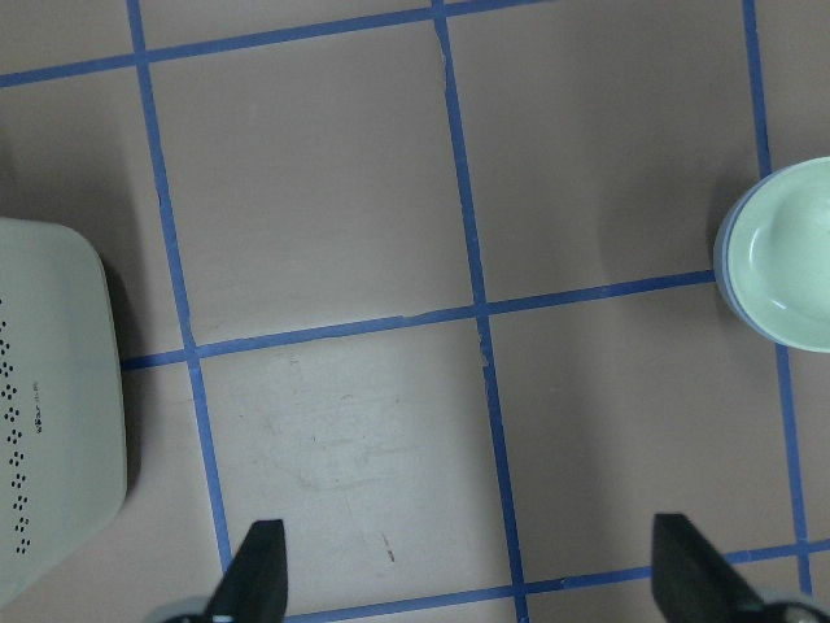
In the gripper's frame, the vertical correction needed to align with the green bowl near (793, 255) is 68 mm up.
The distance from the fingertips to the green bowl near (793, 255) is 434 mm.
